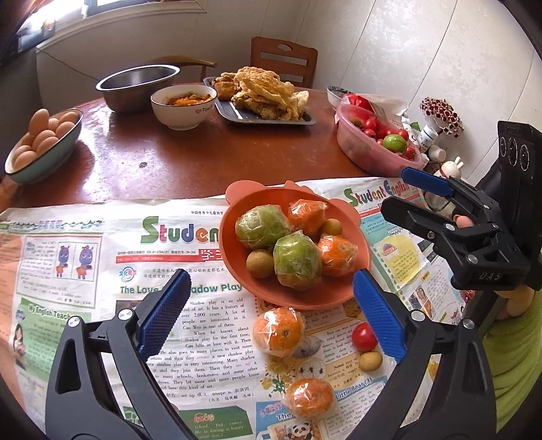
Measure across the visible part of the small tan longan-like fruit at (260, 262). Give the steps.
True span: about 2.5 cm
Endpoints: (260, 249), (260, 278)
Apparent span = 278 - 249 = 29 px
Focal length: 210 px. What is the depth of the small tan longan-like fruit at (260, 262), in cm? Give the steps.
Depth = focal length * true span / apparent span = 210 * 2.5 / 29 = 18.1 cm
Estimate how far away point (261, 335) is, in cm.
13.1
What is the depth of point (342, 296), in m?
0.175
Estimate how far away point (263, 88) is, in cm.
36.3
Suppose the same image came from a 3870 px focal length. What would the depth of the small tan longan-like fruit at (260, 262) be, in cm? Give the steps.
Depth = focal length * true span / apparent span = 3870 * 2.5 / 29 = 333.6 cm
